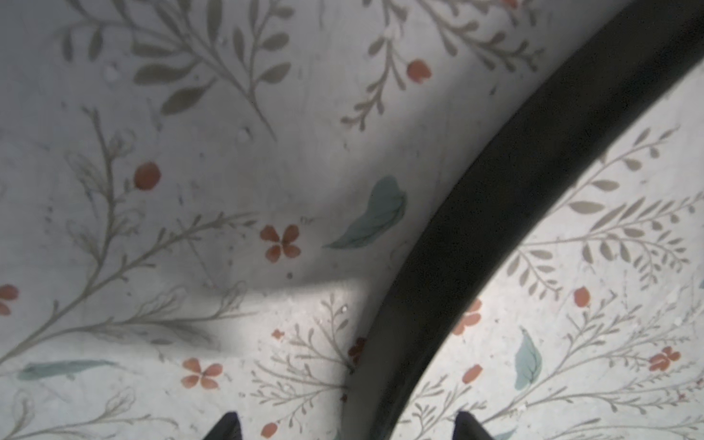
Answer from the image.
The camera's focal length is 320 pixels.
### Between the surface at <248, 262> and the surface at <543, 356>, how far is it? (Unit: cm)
About 12.1 centimeters

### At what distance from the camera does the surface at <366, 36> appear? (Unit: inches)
About 3.2 inches

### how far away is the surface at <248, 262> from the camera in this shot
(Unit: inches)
About 3.8 inches

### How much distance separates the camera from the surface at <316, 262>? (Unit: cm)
About 10.0 centimeters

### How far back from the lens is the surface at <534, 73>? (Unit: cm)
About 9.1 centimeters

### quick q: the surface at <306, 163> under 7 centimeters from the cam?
No

